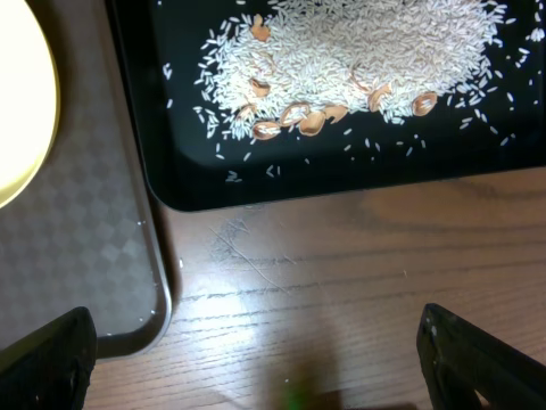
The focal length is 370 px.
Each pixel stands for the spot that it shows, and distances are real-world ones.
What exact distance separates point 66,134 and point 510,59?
308 mm

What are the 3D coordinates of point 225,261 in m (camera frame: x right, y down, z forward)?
(-0.036, 0.043, 0.279)

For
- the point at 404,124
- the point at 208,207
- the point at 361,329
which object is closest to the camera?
the point at 208,207

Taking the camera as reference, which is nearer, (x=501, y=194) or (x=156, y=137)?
(x=156, y=137)

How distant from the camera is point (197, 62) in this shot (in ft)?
0.811

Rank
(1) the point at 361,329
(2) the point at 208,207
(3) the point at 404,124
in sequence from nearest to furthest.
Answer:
(2) the point at 208,207
(3) the point at 404,124
(1) the point at 361,329

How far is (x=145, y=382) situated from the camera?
0.300m

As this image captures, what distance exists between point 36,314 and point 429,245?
31.0 centimetres

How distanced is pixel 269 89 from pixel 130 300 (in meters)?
0.190

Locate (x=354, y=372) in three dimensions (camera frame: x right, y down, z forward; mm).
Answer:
(65, 134, 300)

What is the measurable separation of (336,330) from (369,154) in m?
0.138

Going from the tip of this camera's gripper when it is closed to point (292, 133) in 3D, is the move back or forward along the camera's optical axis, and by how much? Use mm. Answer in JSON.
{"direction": "forward", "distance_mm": 162}

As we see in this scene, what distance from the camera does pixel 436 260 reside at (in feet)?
0.923

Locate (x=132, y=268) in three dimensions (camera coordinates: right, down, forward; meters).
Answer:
(-0.108, 0.048, 0.276)

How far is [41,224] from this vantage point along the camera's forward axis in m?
0.269

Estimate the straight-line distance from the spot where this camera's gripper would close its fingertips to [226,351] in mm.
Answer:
219

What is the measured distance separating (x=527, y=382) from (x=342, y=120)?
0.211 m

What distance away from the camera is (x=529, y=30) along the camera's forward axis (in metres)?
0.247

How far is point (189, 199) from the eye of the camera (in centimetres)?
24.7

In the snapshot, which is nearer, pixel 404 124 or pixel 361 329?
pixel 404 124

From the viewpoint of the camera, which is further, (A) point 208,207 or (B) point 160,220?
(B) point 160,220

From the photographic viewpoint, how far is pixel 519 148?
0.263 meters

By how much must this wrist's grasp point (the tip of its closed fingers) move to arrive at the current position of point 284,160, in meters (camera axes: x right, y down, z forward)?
(0.014, -0.066, 0.167)

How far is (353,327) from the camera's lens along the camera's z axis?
11.48 inches

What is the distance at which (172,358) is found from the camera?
295 millimetres

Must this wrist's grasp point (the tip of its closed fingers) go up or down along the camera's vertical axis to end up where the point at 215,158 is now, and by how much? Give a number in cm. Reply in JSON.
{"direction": "up", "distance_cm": 6.7}

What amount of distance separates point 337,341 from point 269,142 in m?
0.163
